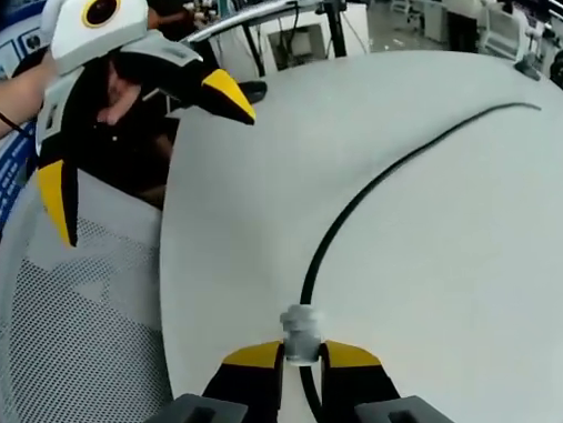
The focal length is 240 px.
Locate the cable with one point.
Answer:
[369,187]

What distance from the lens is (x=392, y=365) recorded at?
11.5 centimetres

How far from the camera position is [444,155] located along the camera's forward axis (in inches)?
7.84

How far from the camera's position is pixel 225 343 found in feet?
0.498

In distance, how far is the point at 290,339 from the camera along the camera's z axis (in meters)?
0.104

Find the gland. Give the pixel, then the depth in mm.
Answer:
[301, 334], 102 mm

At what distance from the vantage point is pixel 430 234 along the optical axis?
15.9 cm

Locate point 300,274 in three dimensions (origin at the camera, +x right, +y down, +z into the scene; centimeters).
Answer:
(1.4, 4.7, 17.0)

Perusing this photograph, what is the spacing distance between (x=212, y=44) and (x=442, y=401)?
177.3cm

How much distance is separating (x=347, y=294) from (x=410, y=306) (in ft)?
0.153

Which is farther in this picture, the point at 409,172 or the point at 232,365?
the point at 409,172

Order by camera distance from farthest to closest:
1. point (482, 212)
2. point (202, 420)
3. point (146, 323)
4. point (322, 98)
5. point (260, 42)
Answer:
point (260, 42) > point (322, 98) > point (146, 323) > point (482, 212) > point (202, 420)

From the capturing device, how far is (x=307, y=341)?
10.1 cm

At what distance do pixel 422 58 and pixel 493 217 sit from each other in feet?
1.381

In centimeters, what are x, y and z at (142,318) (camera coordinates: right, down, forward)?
(-14.4, 10.5, 19.1)

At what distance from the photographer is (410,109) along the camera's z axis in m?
0.256

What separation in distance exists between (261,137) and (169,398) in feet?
1.021

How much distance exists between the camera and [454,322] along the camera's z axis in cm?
11.6

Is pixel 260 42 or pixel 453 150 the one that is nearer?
pixel 453 150
